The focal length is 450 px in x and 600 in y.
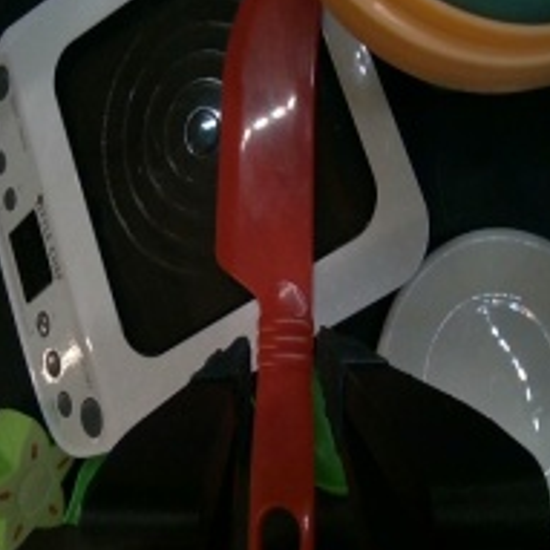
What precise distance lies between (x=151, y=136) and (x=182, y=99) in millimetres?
19

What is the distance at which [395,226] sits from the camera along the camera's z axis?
0.177m

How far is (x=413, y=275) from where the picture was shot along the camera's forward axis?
0.175 metres

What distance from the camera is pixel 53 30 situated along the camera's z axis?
0.203 meters

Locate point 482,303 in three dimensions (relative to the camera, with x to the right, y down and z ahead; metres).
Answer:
(0.081, 0.009, 0.178)

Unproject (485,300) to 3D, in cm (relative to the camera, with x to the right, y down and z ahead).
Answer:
(8.2, 0.8, 17.8)

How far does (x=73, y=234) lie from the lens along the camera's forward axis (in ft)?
0.639

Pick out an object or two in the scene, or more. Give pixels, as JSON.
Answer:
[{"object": "red spatula", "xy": [275, 208]}, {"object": "white bowl", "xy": [514, 367]}]

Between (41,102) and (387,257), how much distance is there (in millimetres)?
158

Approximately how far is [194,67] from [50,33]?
0.067 metres

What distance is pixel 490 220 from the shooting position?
0.186 metres

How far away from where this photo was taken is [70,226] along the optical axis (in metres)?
0.195

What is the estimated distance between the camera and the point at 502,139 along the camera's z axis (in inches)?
7.42

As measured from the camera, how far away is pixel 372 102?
18.3cm

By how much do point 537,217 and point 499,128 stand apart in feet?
0.102
